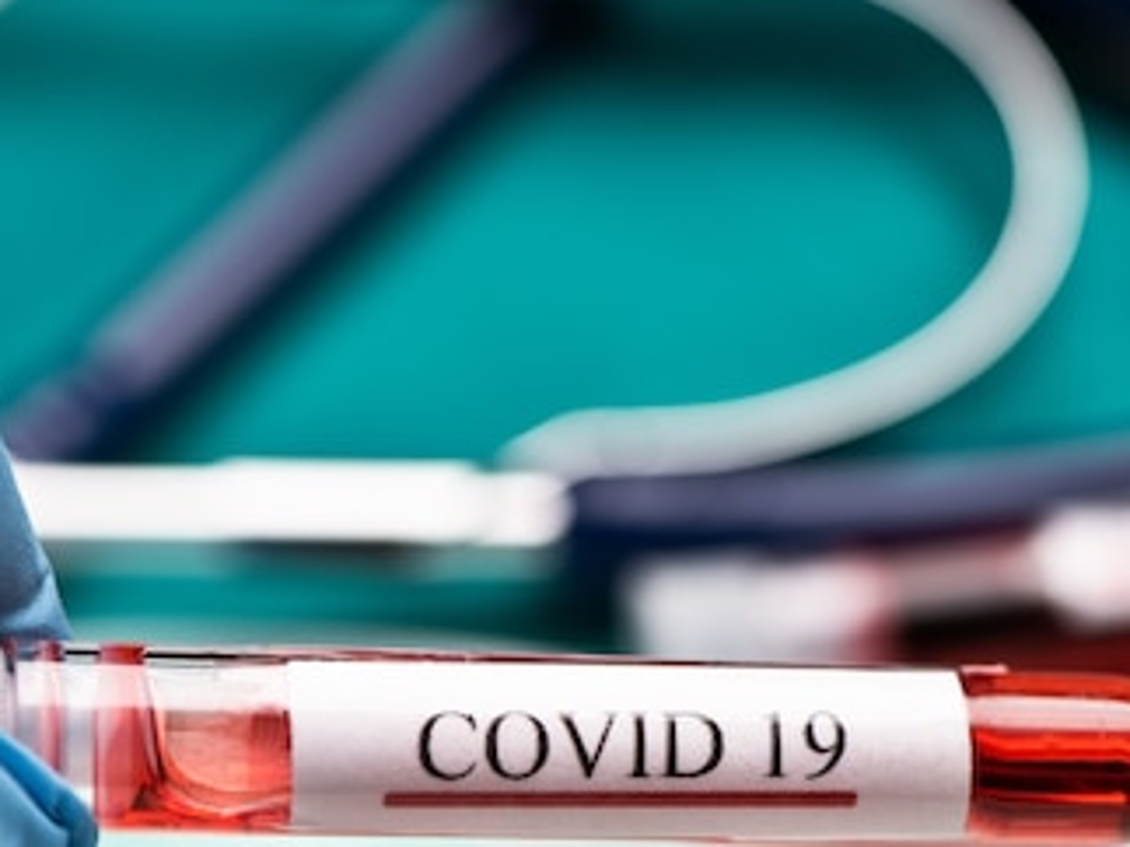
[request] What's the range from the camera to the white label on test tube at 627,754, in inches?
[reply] About 8.1 in from the camera.
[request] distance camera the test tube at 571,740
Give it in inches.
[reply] Somewhere near 8.0 in.
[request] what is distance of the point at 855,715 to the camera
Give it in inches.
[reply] I'd say 8.1 in.
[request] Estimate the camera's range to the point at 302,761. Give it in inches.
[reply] Close to 8.1 in.
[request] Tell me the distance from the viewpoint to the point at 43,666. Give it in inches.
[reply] 8.4 in, roughly.
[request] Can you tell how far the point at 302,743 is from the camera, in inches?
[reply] Somewhere near 8.1 in.
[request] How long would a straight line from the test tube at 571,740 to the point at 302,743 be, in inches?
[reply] roughly 0.6 in
